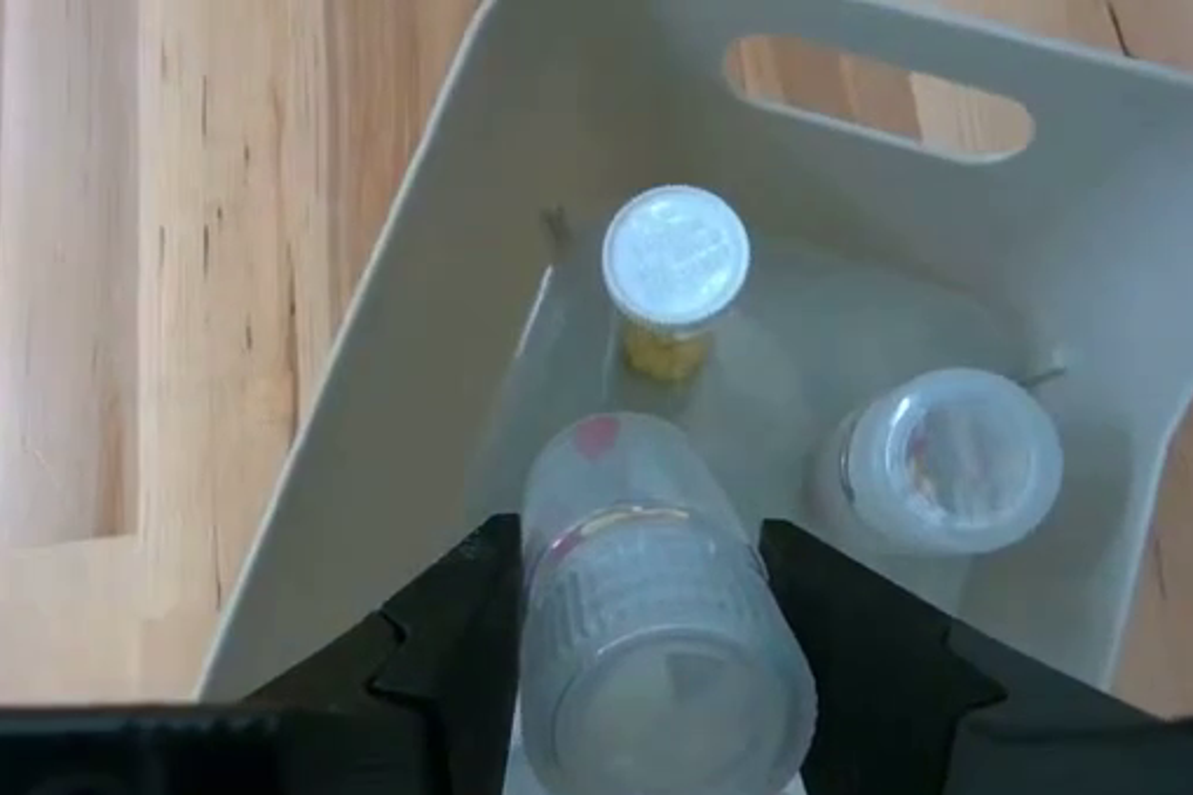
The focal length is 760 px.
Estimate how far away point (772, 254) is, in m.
0.194
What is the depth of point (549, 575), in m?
0.086
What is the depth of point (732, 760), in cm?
7.6
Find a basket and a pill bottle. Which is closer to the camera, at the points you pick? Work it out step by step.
Basket: at (1175, 282), depth ~ 12.9 cm
Pill bottle: at (652, 615), depth ~ 7.3 cm
Compare the depths: 7.3 < 12.9
Answer: pill bottle
